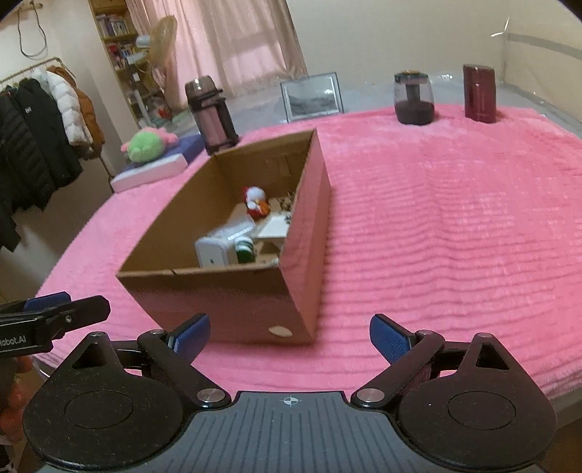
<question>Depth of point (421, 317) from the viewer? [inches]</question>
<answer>10.8 in</answer>
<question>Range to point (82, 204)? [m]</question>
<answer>1.400 m</answer>
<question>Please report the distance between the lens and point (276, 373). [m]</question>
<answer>0.278 m</answer>
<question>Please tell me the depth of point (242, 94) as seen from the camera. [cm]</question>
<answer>203.2 cm</answer>
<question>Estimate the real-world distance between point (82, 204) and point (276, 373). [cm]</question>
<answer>179.2 cm</answer>
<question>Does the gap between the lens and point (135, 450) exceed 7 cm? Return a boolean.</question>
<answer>false</answer>
